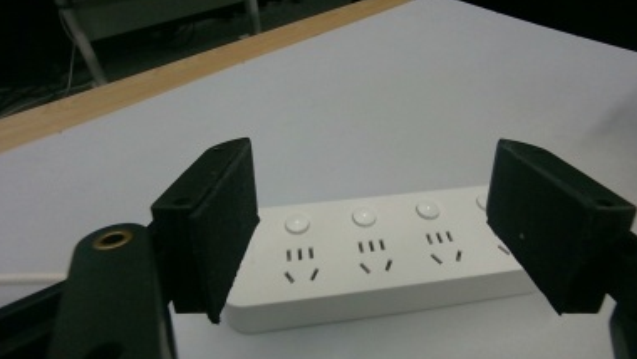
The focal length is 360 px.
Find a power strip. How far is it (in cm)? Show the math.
Position in the image: (394, 259)
Opposite edges: (364, 198), (381, 315)
Size in the image = √((381 − 364)² + (315 − 198)²) = 118 px
Actual size ≈ 7.2 cm
Depth = focal length × actual size ÷ size in the image = 360 × 7.2 ÷ 118 = 22.0 cm
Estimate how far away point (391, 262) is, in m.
0.21
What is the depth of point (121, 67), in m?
1.63
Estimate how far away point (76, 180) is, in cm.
29.6
